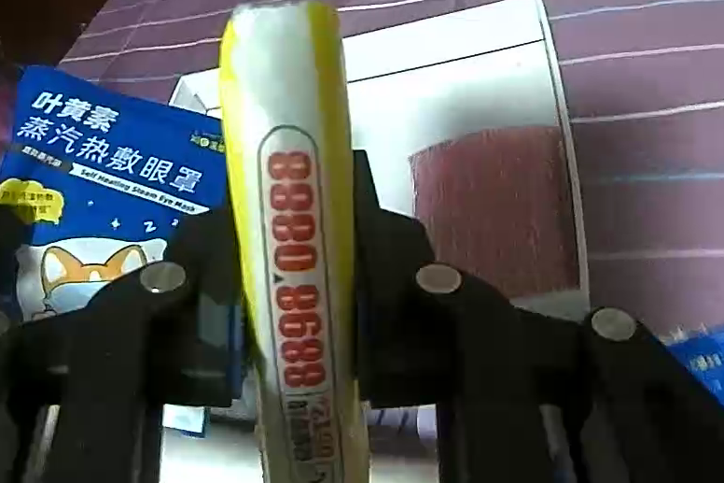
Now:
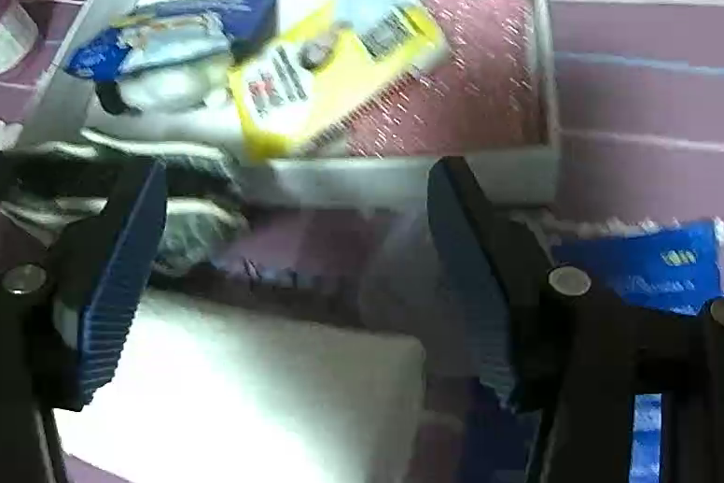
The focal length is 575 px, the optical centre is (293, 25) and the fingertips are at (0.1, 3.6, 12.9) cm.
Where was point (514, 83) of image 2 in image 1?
[546, 214]
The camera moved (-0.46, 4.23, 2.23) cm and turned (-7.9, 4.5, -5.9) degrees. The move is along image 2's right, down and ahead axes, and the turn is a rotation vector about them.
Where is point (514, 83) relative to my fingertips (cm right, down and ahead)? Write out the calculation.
Match in image 1: (546, 214)
Lens distortion: too large to triangulate
Depth ≈ 22.6 cm
Right of the camera ≈ 9.2 cm
Down from the camera ≈ 2.4 cm
From the fingertips = (right, down, depth) − fingertips = (9.2, 2.4, 22.6) − (0.1, 3.6, 12.9) = (9.1, -1.2, 9.7) cm
Is that point where the fingertips would close? no
